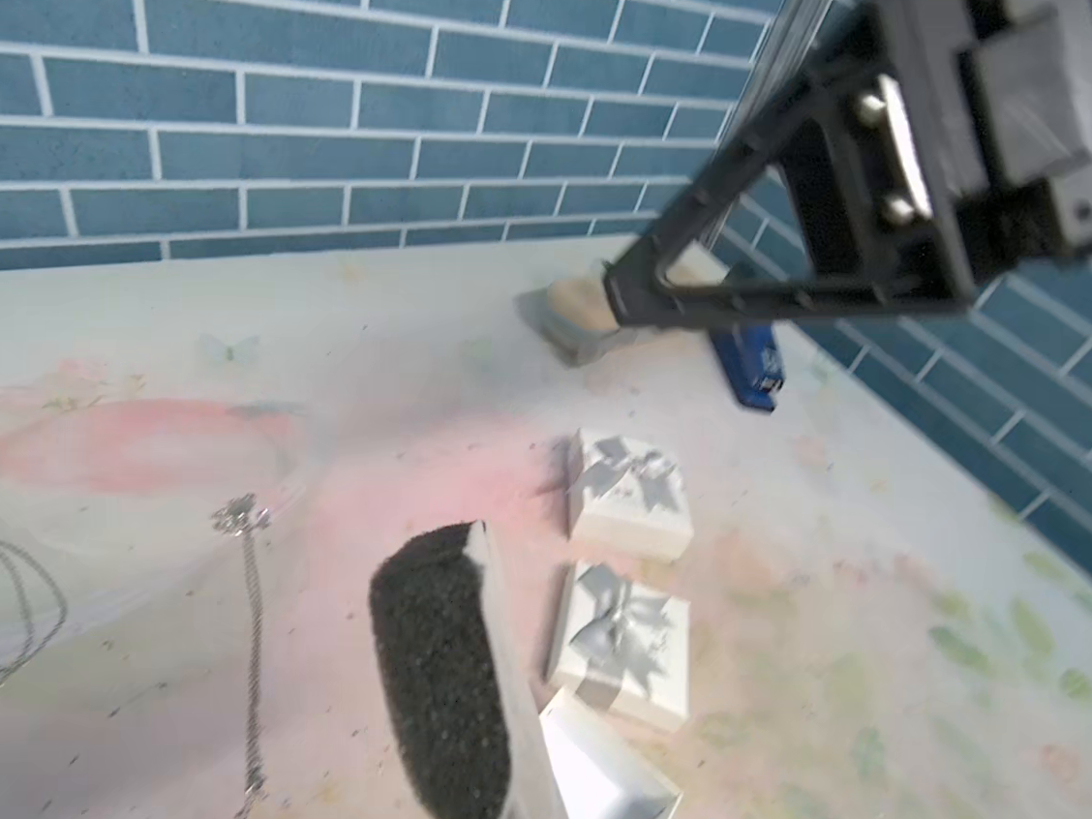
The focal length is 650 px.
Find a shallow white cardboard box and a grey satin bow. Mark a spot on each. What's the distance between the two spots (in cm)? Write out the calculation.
Shallow white cardboard box: pixel (616, 796), depth ≈ 32.5 cm
Grey satin bow: pixel (610, 638), depth ≈ 35.8 cm
Difference across the image ≈ 6.5 cm
Depth difference = 35.8 − 32.5 = 3.3 cm
Straight-line distance = √(difference across the image² + depth difference²) = √(6.5² + 3.3²) = 7.3 cm
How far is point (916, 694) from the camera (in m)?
0.42
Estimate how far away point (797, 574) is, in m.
0.47
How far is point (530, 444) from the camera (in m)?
0.48
